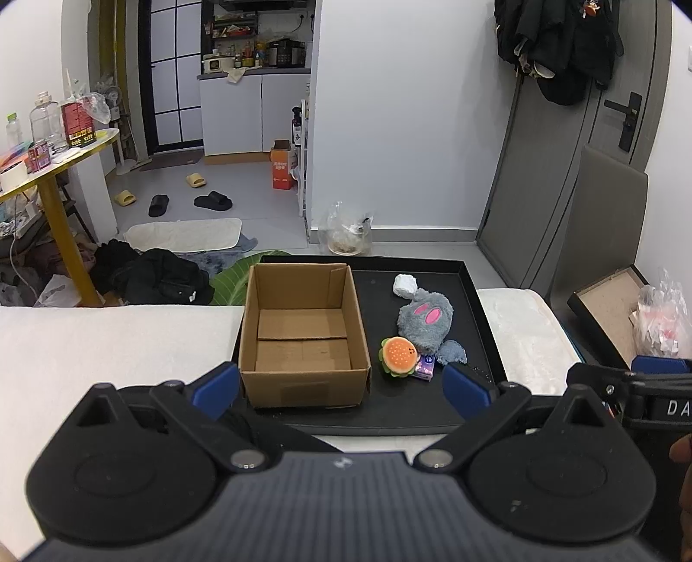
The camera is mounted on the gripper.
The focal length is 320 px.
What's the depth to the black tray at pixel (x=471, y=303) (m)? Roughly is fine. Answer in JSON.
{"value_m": 0.55}

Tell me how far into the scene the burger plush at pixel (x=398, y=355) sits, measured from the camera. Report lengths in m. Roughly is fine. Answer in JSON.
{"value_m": 0.41}

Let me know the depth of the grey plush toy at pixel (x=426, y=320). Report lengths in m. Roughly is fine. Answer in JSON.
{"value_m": 0.45}

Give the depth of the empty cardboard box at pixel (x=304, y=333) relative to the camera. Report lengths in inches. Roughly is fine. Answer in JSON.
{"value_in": 19}

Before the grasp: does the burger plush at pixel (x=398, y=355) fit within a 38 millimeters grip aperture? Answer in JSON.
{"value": false}

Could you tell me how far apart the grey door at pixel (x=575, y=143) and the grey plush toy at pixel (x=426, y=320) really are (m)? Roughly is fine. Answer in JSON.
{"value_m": 0.97}

